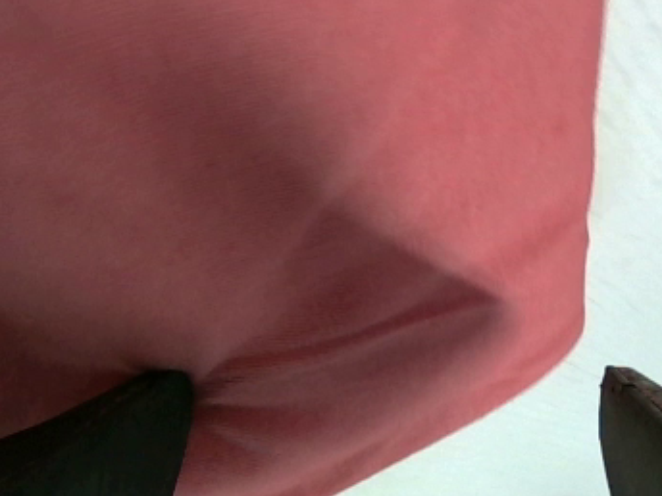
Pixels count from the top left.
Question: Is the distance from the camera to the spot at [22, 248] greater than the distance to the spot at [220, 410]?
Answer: No.

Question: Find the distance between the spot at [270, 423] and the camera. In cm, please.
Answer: Approx. 15.5 cm.

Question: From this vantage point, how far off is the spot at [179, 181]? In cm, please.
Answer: Approx. 12.2 cm.

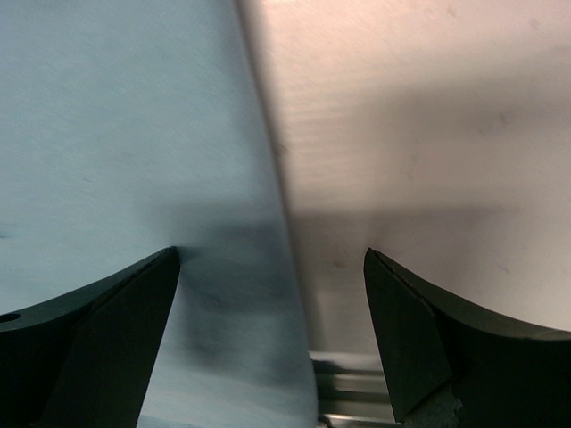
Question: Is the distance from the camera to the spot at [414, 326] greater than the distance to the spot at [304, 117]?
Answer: No.

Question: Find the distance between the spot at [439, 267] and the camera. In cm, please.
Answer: Approx. 14.1 cm.

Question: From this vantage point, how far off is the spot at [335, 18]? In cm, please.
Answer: Approx. 11.1 cm.

